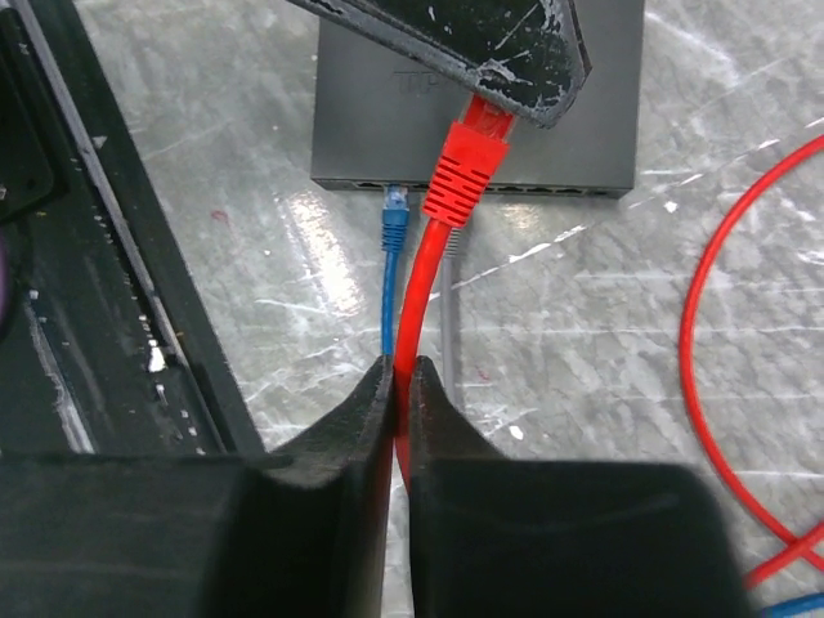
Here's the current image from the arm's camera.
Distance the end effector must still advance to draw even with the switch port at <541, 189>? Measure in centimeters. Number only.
12.6
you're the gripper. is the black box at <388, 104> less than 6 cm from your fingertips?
No.
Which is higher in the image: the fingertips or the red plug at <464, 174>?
The red plug at <464, 174>.
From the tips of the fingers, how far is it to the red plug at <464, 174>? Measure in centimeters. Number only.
6.1
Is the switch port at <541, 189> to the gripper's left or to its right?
right
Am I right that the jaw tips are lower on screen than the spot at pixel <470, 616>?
No.
